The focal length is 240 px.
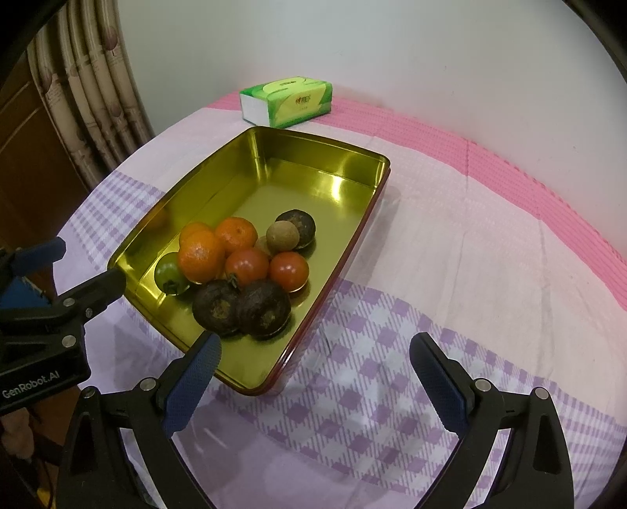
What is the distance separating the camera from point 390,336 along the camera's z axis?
0.172m

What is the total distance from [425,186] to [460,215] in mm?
58

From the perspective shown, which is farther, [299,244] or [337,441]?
[299,244]

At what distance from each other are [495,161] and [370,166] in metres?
0.301

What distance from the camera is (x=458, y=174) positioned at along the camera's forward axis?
0.287 meters

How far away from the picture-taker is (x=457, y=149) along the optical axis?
328mm

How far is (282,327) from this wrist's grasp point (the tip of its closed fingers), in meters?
0.053

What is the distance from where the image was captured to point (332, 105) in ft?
1.323

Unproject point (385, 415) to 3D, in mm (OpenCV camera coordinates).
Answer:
(50, 106, 141)

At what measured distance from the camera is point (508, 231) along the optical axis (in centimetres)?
23.2

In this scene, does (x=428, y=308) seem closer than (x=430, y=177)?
Yes

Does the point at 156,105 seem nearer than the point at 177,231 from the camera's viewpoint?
No

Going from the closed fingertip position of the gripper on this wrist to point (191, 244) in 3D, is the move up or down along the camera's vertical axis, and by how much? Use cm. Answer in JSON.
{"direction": "up", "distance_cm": 5.2}

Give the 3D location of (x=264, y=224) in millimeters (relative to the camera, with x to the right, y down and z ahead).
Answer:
(-49, -40, 231)

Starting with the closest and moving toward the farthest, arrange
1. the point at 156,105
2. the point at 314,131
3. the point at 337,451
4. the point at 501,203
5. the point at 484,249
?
1. the point at 337,451
2. the point at 484,249
3. the point at 501,203
4. the point at 314,131
5. the point at 156,105

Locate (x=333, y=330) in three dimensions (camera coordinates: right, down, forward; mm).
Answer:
(14, 48, 176)

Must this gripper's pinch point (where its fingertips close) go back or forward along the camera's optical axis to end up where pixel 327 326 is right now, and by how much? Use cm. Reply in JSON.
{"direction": "forward", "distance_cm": 4.8}

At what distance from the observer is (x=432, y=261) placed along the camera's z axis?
209 millimetres

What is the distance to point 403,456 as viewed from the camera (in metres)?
0.124

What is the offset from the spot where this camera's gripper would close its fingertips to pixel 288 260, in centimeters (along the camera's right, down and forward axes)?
(-2.0, -4.0, 4.8)

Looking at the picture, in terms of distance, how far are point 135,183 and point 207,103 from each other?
50.3cm

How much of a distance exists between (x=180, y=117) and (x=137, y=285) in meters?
0.850

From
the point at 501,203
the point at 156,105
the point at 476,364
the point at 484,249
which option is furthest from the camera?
the point at 156,105

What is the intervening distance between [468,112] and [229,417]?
0.550 meters

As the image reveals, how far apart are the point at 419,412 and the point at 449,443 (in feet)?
0.135

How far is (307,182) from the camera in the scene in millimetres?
264

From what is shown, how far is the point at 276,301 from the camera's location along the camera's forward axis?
160 mm
